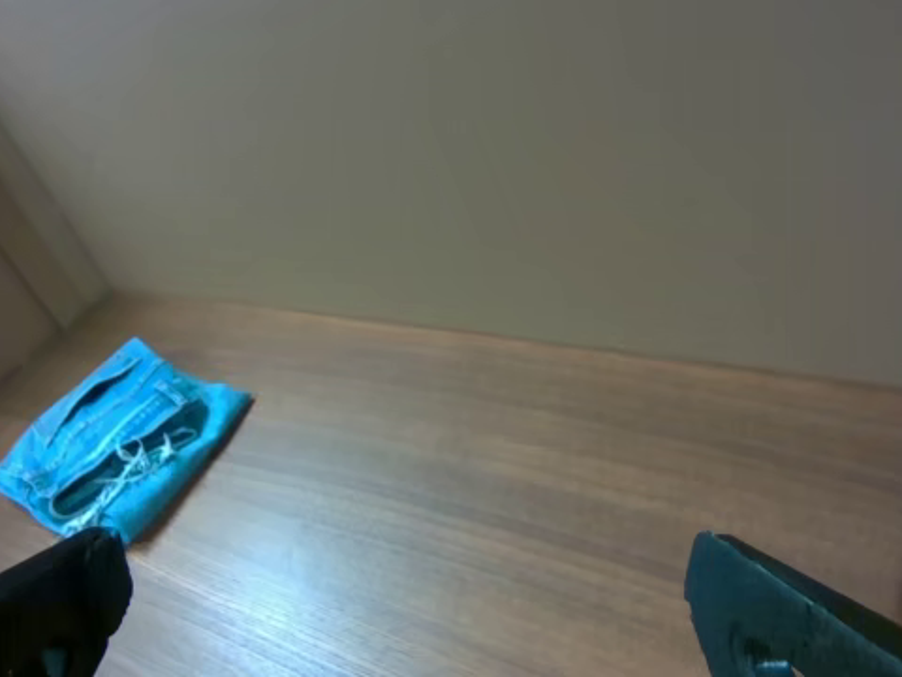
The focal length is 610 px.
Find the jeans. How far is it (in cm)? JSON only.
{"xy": [106, 457], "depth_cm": 62.5}
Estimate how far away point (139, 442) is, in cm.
64.4
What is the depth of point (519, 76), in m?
0.47
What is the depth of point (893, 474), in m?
0.47
